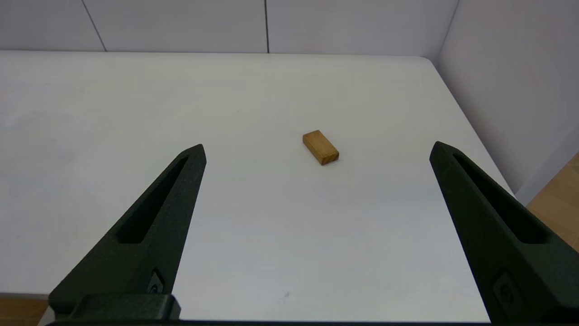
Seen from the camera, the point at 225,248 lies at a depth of 0.331 meters.
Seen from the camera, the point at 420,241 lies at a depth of 0.334 meters.
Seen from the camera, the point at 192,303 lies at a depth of 0.288 meters.
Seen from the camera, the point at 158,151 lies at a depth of 0.450 meters.
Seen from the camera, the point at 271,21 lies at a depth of 0.618 meters.
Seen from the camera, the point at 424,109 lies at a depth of 0.528 meters.
